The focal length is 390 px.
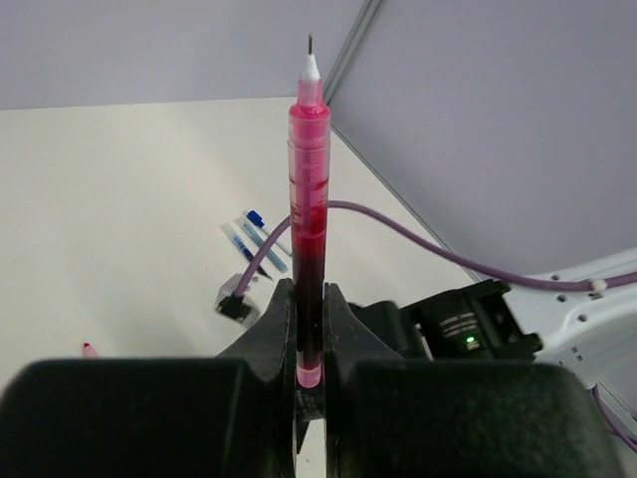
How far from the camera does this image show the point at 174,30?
0.645 m

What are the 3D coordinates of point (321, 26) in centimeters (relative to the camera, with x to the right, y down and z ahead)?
(0.4, -47.9, 85.3)

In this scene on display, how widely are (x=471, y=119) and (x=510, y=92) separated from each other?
0.089m

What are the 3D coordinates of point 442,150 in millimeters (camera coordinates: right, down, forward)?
(279, -209, 883)

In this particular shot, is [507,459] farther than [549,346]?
No

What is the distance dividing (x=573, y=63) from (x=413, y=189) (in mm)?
403

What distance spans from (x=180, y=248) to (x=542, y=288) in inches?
17.93

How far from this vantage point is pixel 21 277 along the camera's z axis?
44.1 centimetres

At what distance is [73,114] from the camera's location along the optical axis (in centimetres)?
62.5

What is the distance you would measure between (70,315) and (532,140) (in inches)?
32.27

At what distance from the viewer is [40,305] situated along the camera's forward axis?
0.431 m

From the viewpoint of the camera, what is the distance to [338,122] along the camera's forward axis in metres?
1.054

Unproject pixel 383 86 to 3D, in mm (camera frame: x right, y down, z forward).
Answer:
(154, -378, 934)

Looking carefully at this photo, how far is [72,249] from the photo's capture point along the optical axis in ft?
1.598

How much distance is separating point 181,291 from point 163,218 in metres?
0.127

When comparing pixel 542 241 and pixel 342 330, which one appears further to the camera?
pixel 542 241

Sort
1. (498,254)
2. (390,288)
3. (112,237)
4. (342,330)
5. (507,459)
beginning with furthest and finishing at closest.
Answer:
(498,254) > (390,288) > (112,237) > (342,330) > (507,459)

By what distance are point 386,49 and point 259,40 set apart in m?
0.310

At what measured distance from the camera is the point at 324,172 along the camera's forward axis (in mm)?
92

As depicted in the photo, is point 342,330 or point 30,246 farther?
point 30,246

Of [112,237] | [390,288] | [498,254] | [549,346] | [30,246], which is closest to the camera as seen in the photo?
[549,346]

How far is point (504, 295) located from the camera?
291 millimetres

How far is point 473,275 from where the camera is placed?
86.4cm
